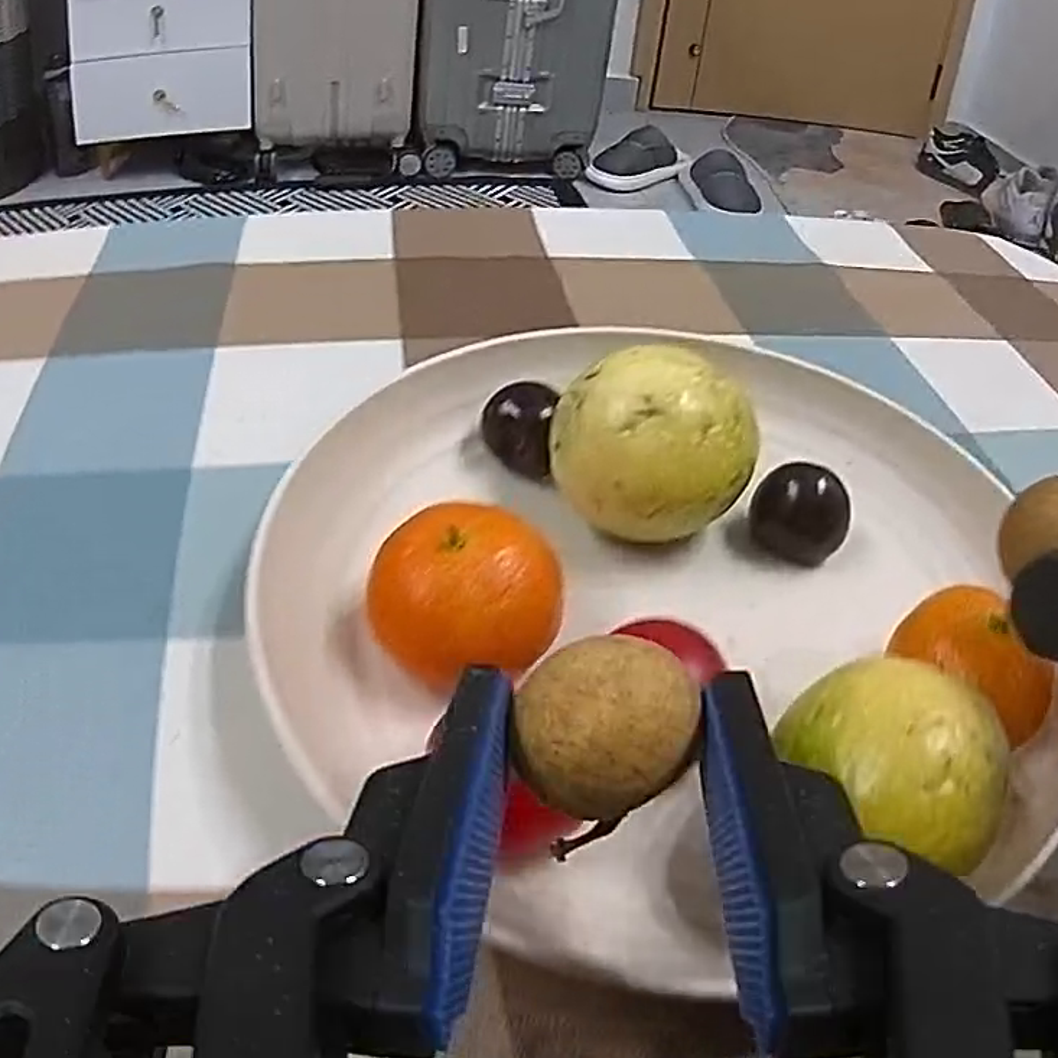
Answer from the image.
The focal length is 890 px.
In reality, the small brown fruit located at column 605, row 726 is 24 mm wide.
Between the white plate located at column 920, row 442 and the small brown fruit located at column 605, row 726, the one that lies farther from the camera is the white plate.
